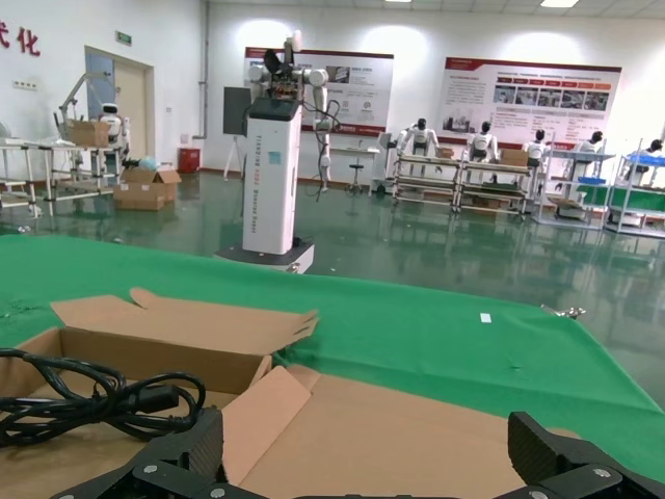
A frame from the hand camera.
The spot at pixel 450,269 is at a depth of three hundred fifty-eight centimetres.
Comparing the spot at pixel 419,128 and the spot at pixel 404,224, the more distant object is the spot at pixel 419,128.
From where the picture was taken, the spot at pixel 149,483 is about ten centimetres away.
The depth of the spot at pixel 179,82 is six hundred sixty-three centimetres.
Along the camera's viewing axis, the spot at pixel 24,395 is forty-one centimetres out.
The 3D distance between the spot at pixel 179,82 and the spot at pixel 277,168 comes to five hundred twenty centimetres.
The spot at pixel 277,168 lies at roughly two hundred fifty centimetres from the camera.
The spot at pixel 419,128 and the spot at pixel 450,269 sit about three hundred forty-eight centimetres from each other.
